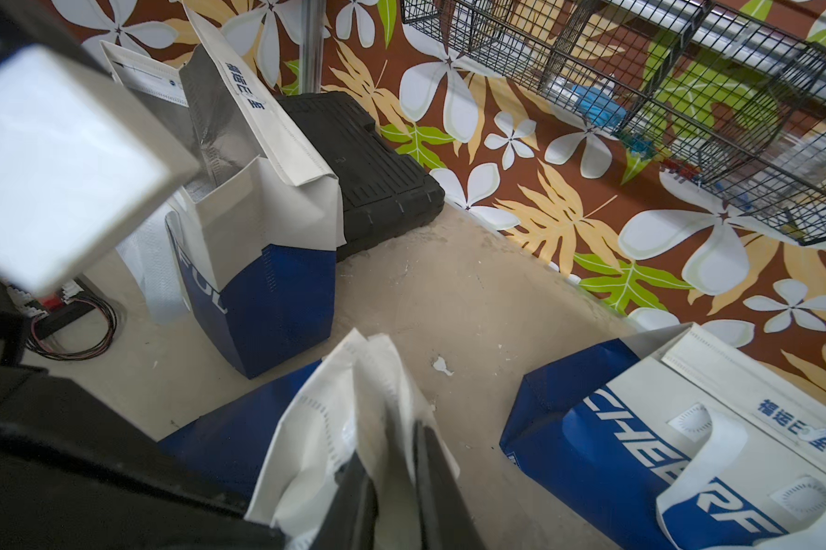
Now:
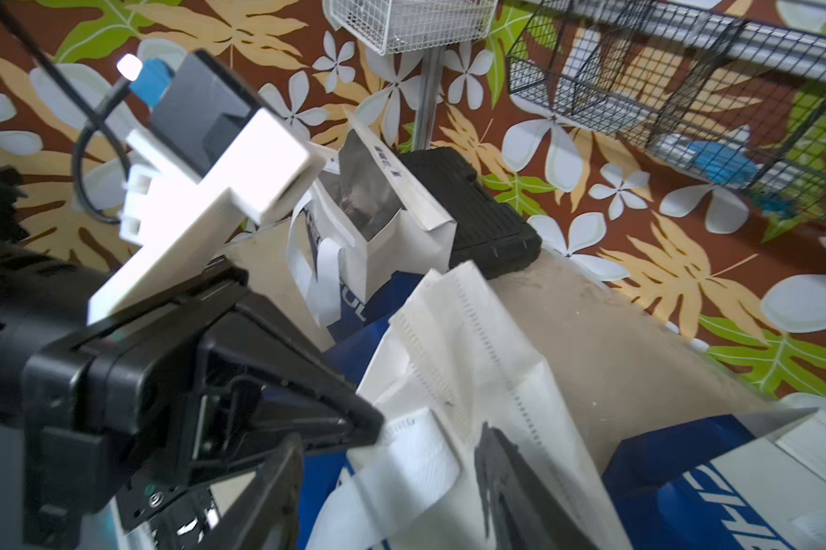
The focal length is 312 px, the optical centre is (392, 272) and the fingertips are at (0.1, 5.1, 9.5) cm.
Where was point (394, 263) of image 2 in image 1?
[263, 233]
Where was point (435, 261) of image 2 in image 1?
[320, 230]
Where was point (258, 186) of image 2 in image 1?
out of view
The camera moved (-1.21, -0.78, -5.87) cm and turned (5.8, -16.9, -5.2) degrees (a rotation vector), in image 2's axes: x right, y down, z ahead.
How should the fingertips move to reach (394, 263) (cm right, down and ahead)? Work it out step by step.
In image 1: (263, 233)
Lens distortion: small, but non-square pixels can throw off triangulation
Depth by eye ~ 34.0 cm
Right of the camera = (x - centre x) * depth / focal length = (394 - 392) * 34.0 / 312 = 0.2 cm
Down from the camera = (y - centre y) * depth / focal length = (263 - 272) * 34.0 / 312 = -1.0 cm
Offset = (right, down, depth) - fingertips = (0.2, -1.0, 34.0) - (0.1, 5.1, 9.5) = (0.1, -6.1, 24.5) cm
If I closed now, would that point be between the fingertips? no
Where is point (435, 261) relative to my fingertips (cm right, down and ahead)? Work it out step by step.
In image 1: (320, 230)
Lens distortion: small, but non-square pixels can throw off triangulation
Depth by eye ~ 33.3 cm
Right of the camera ~ 4.7 cm
Down from the camera ~ -1.0 cm
Offset = (right, down, depth) - fingertips = (4.7, -1.0, 33.3) - (0.1, 5.1, 9.5) = (4.6, -6.1, 23.8) cm
If I closed now, would that point be between the fingertips? no
